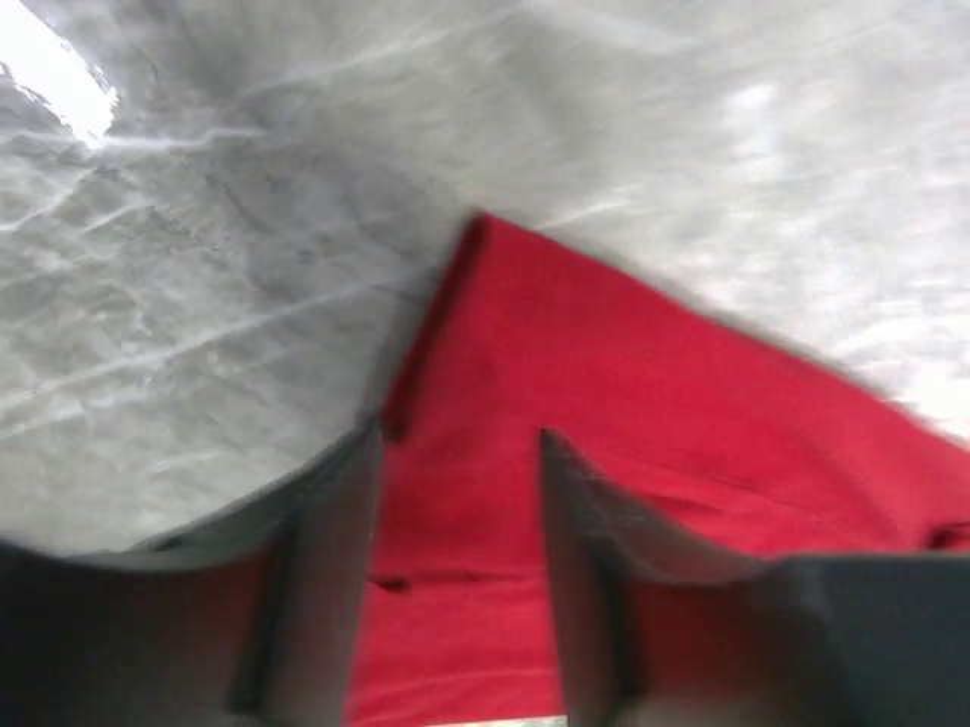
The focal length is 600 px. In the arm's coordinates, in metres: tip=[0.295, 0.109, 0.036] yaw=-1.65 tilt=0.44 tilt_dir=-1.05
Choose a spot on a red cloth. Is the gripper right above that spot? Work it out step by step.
Red cloth: pixel (752, 446)
Going straight down, the gripper lands at: (426, 371)
Error right in the image: about 0.138 m
Error up in the image: about -0.072 m
Image right, in the arm's axes = (cos(yaw), sin(yaw)) = (cos(-1.65), sin(-1.65)) = (-0.079, -0.997)
Image up, in the arm's axes = (-sin(yaw), cos(yaw)) = (0.997, -0.079)
Move = error right * image right + error up * image up = 0.138 * (-0.079, -0.997) + (-0.072) * (0.997, -0.079) = (-0.083, -0.132) m
Goal = tip + move = (0.295, 0.109) + (-0.083, -0.132) = (0.212, -0.023) m
Distance to move = sqrt((-0.083)^2 + (-0.132)^2) = 0.156 m
Lined up (within 0.02 m)? 0.156 >= 0.02, so no
